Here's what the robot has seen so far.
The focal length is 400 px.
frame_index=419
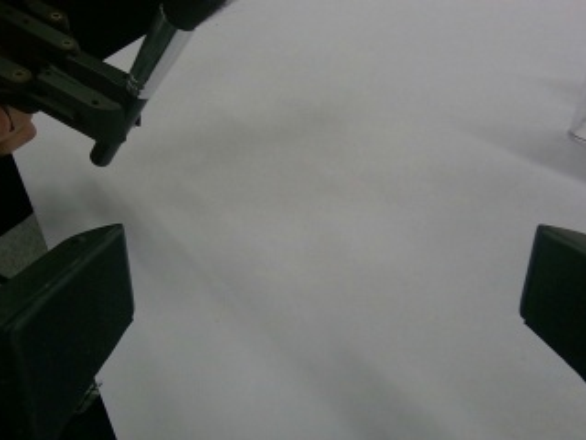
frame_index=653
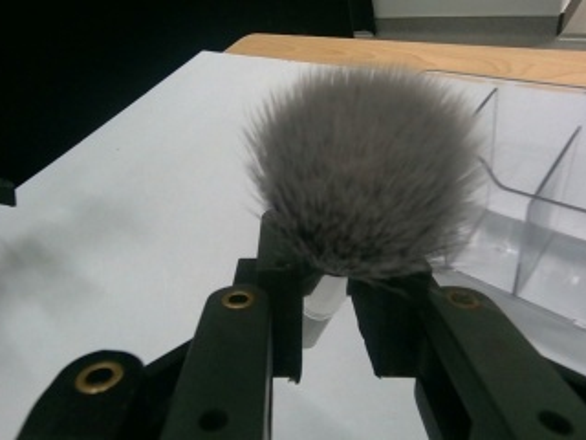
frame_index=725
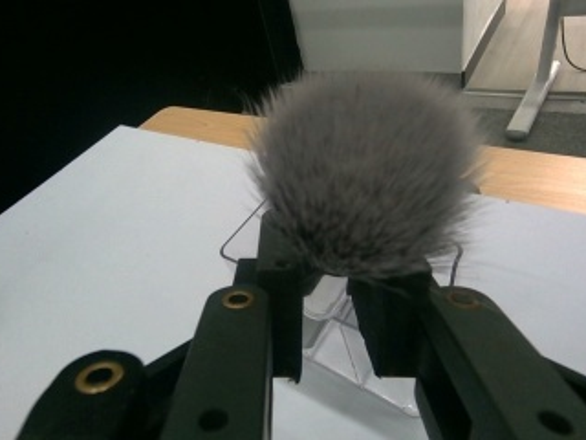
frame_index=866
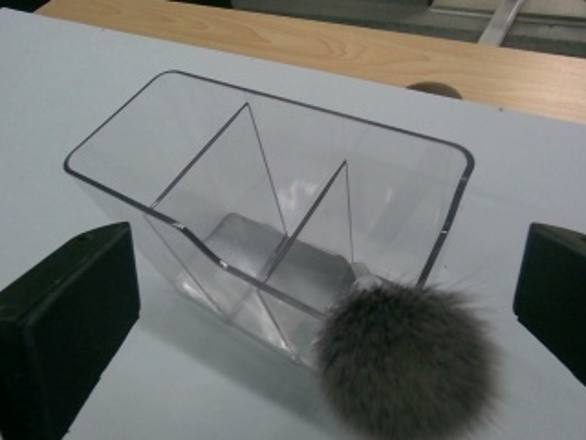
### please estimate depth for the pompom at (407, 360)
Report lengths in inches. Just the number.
2.3

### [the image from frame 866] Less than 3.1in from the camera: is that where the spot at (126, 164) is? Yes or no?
No

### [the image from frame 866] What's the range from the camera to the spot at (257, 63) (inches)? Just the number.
13.4

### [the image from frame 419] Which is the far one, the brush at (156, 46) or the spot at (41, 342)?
brush at (156, 46)

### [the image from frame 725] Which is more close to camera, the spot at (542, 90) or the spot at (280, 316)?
spot at (280, 316)

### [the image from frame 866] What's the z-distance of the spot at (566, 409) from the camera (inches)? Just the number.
6.4

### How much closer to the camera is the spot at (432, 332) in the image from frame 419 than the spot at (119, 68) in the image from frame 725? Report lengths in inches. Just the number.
34.7

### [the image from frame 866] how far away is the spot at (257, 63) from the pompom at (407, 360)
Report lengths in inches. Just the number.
12.8

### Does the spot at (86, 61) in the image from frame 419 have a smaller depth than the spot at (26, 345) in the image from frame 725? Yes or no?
Yes

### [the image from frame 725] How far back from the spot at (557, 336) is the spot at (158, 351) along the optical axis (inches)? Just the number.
2.7

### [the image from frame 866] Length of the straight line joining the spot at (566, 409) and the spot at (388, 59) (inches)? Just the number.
11.2

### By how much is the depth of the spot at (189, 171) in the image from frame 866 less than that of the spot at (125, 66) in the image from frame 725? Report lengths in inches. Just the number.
37.3

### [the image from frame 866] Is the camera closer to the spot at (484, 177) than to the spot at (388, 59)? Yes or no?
Yes

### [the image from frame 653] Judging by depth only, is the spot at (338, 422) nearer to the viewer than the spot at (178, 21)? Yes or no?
Yes

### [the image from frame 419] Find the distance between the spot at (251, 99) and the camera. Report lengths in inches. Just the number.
13.9

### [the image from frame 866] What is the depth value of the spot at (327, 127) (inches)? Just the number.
5.7

